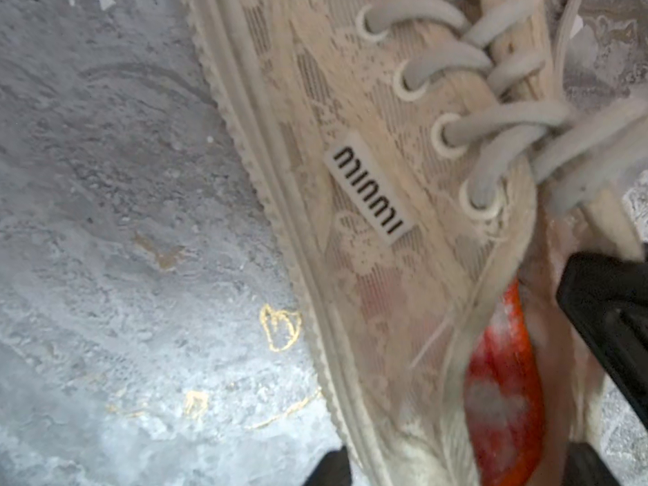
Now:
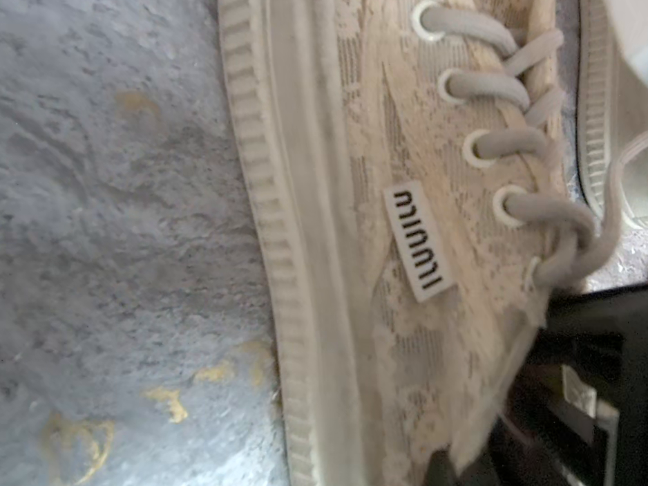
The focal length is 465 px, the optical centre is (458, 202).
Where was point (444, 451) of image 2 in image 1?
moved
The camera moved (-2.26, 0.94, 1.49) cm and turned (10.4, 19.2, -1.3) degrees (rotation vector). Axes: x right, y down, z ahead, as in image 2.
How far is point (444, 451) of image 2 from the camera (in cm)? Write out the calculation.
In image 1: it moved, so can't triangulate
Estimated depth ≈ 9.0 cm
